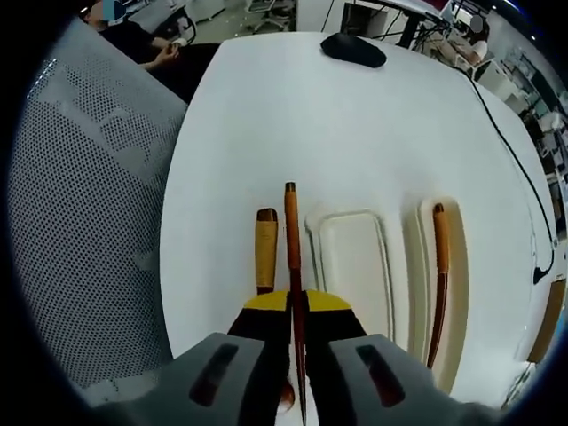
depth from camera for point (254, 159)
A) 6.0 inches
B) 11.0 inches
A
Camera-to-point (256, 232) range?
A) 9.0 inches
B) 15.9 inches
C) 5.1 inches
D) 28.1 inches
C
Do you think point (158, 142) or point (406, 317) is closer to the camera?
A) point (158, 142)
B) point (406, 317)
B
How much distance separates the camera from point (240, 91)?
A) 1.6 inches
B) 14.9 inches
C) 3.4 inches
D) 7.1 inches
D
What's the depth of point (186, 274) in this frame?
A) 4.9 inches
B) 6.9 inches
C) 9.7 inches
A
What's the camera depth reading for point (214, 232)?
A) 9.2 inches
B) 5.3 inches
B
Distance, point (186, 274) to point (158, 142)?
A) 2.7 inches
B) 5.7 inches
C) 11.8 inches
B
